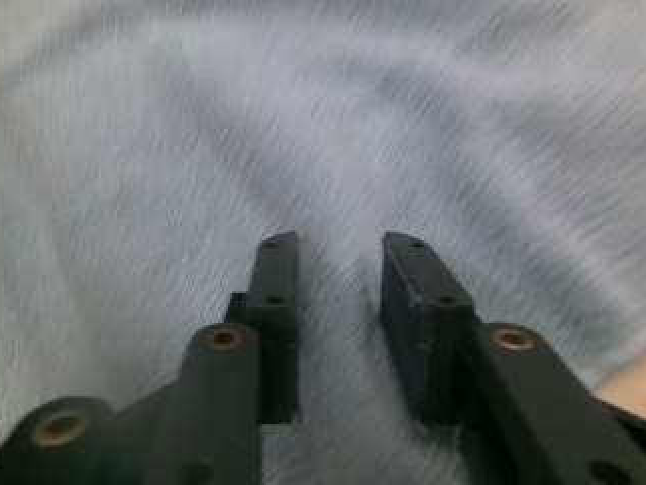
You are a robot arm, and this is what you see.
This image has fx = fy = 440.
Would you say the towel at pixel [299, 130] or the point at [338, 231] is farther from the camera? towel at pixel [299, 130]
